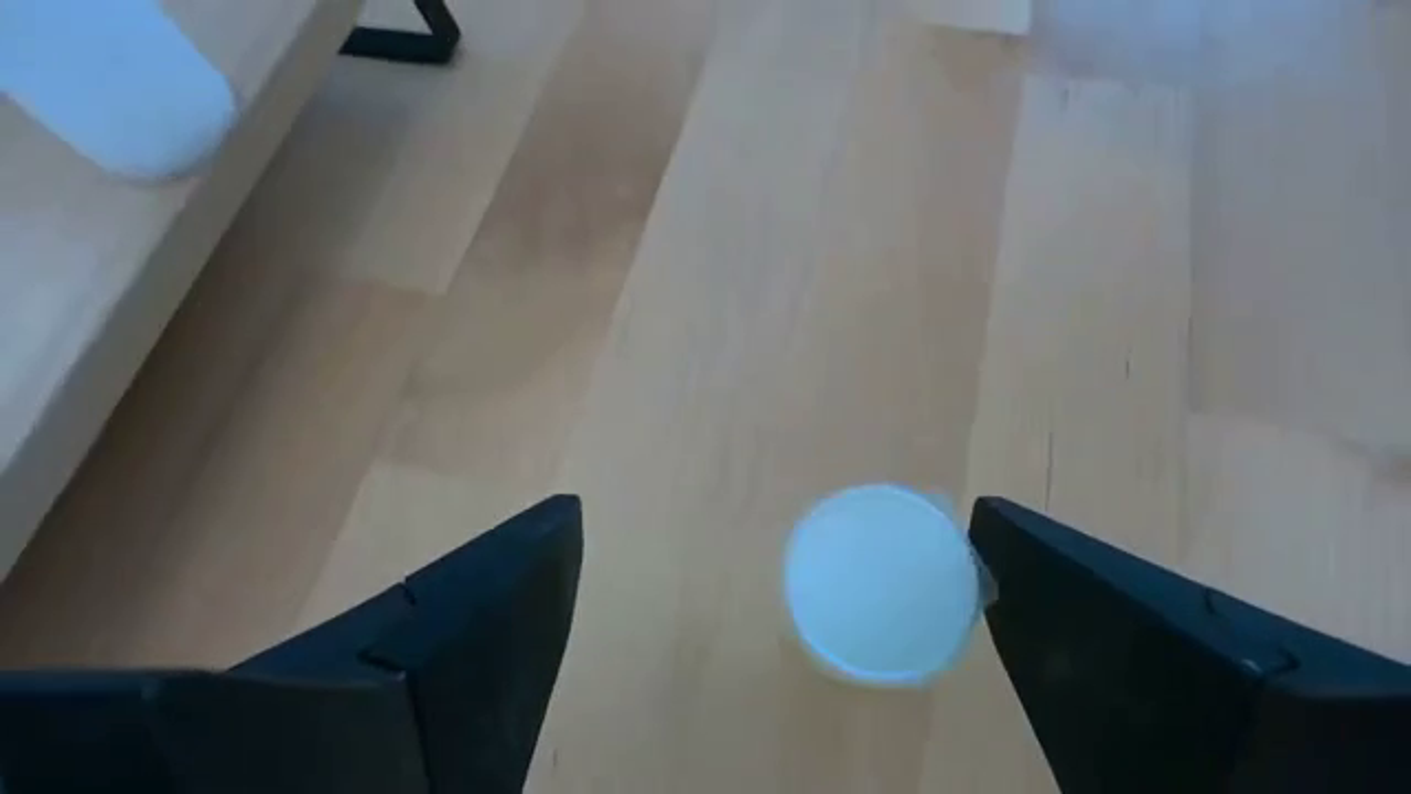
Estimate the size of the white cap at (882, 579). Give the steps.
Actual size ≈ 2.6 cm
Edges: (882, 484), (882, 684)
Size in pixels = 684 - 484 = 200 px
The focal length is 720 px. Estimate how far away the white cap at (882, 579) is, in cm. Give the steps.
Depth = focal length * actual size / size in pixels = 720 * 2.6 / 200 = 9.4 cm
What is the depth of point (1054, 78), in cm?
20.6
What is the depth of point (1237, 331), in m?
0.17
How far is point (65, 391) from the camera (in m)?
0.14
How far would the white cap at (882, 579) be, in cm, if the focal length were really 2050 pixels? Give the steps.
Depth = focal length * actual size / size in pixels = 2050 * 2.6 / 200 = 26.6 cm
